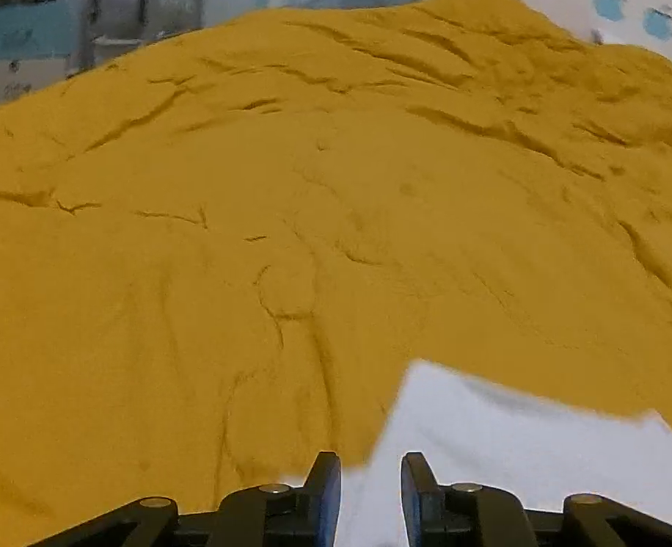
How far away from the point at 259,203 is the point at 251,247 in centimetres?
7.1

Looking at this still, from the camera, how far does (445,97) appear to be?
0.851 metres

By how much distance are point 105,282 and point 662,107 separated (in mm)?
1086

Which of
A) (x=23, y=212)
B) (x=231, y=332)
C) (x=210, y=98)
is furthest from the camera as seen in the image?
(x=210, y=98)

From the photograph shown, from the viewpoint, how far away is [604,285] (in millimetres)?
410

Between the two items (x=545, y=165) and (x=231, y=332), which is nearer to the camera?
(x=231, y=332)

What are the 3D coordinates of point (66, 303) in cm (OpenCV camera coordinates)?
(-15.5, 1.4, 28.8)

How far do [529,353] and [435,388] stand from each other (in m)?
0.099

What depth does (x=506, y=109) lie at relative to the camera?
891 millimetres

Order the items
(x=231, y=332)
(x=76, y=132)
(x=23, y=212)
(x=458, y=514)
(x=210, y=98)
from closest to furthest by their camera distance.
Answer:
1. (x=458, y=514)
2. (x=231, y=332)
3. (x=23, y=212)
4. (x=76, y=132)
5. (x=210, y=98)

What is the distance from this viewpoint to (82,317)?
0.280 metres

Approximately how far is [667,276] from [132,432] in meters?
0.456

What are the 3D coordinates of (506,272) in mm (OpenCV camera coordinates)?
(128, -3, 400)

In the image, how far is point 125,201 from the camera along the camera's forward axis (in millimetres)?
403

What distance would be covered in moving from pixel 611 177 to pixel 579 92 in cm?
40.0

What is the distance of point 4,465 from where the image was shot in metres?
0.191

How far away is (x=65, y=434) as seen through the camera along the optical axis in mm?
213

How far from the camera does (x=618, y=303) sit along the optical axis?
15.33 inches

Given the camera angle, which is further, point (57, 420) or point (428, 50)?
point (428, 50)

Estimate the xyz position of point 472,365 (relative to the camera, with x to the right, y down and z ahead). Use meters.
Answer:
(0.076, 0.051, 0.298)

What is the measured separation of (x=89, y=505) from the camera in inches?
7.36

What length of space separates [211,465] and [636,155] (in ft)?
2.657

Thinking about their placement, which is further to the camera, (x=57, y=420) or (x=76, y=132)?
(x=76, y=132)
